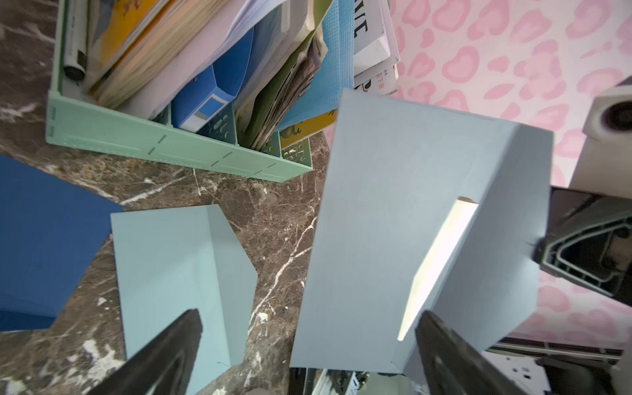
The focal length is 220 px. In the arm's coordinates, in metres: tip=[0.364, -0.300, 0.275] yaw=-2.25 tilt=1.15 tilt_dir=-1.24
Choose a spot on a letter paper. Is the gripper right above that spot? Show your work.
Letter paper: at (434, 263)
Spot straight below the gripper: (134, 308)
Offset right in the picture ≈ 0.091 m
Offset up in the picture ≈ 0.029 m
Picture right, in the arm's axes = (cos(yaw), sin(yaw)) = (cos(-2.25), sin(-2.25)) = (-0.628, -0.778)
Picture up, in the arm's axes = (-sin(yaw), cos(yaw)) = (0.778, -0.628)
Move = offset right · picture right + offset up · picture up = 0.091 · (-0.628, -0.778) + 0.029 · (0.778, -0.628) = (-0.035, -0.089) m
Target = tip + move = (0.364, -0.300) + (-0.035, -0.089) = (0.329, -0.389) m
Length of the move = √((-0.035)² + (-0.089)²) = 0.096 m
Lined up (within 0.02 m)? 0.096 ≥ 0.02, so no
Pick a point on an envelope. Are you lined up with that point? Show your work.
Envelope: at (386, 219)
Spot straight below the gripper: (134, 308)
Offset right in the picture ≈ 0.048 m
Offset up in the picture ≈ 0.050 m
Picture right, in the arm's axes = (cos(yaw), sin(yaw)) = (cos(-2.25), sin(-2.25)) = (-0.628, -0.778)
Picture up, in the arm's axes = (-sin(yaw), cos(yaw)) = (0.778, -0.628)
Move = offset right · picture right + offset up · picture up = 0.048 · (-0.628, -0.778) + 0.050 · (0.778, -0.628) = (0.009, -0.069) m
Target = tip + move = (0.364, -0.300) + (0.009, -0.069) = (0.373, -0.369) m
Length of the move = √(0.009² + (-0.069)²) = 0.070 m
Lined up (within 0.02 m)? 0.070 ≥ 0.02, so no
